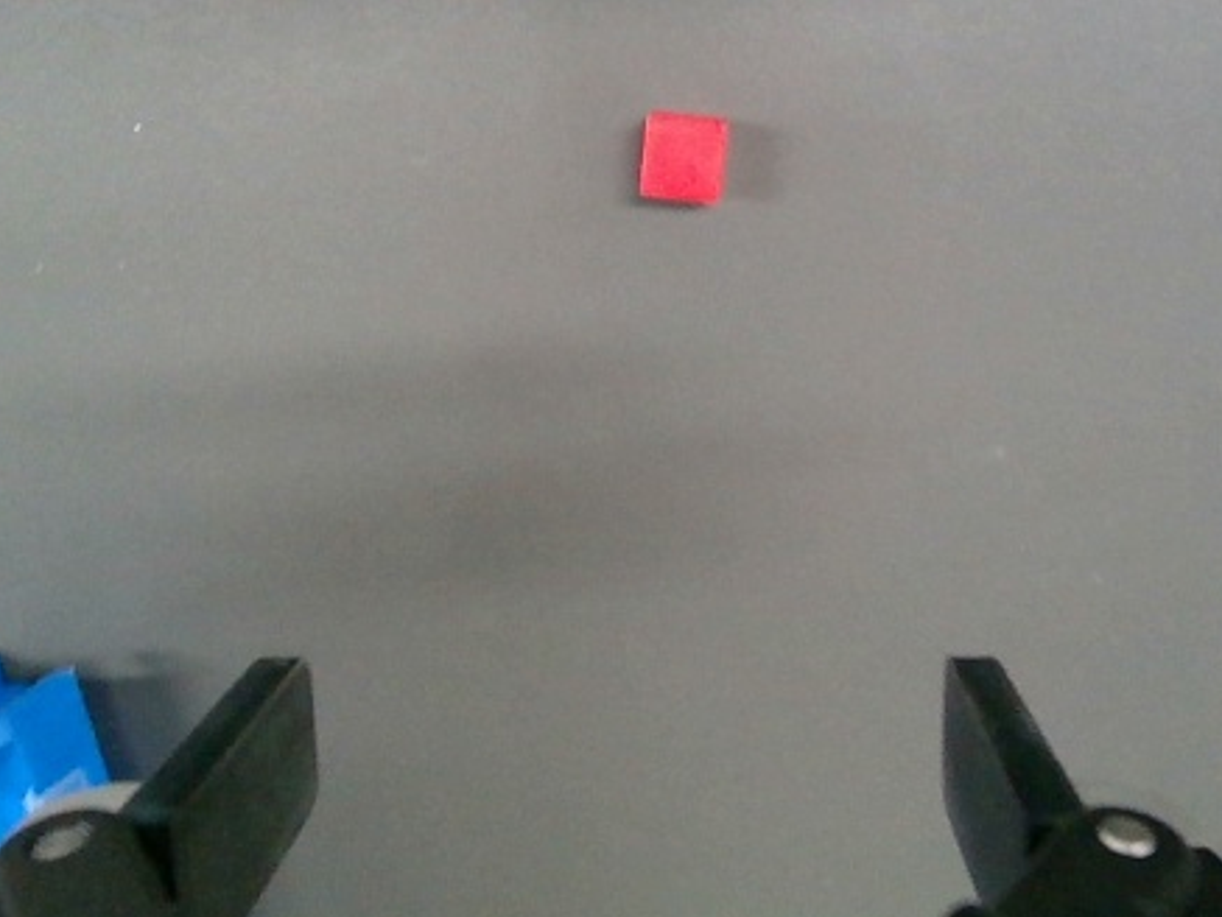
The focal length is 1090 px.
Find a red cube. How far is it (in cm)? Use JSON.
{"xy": [686, 143], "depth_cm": 48.3}
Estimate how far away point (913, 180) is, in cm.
51.2
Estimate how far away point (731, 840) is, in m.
0.599
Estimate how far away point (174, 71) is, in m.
0.516
